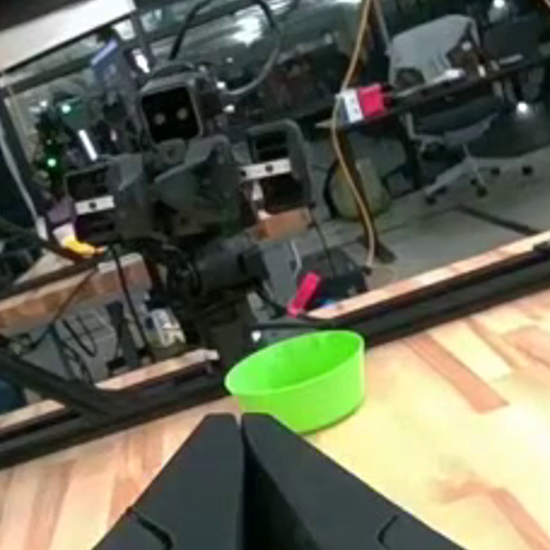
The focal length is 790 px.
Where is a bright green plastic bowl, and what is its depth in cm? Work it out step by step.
Pixel: (317, 384)
Endpoints: (240, 400), (362, 369)
Size in the image = sqrt((362 - 240)^2 + (400 - 369)^2) = 126 px
Real size ≈ 9.7 cm
Distance = focal length * real size / size in the image = 790 * 9.7 / 126 = 60.8 cm
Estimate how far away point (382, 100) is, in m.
3.491
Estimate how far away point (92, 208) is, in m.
0.602
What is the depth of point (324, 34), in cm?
359.0
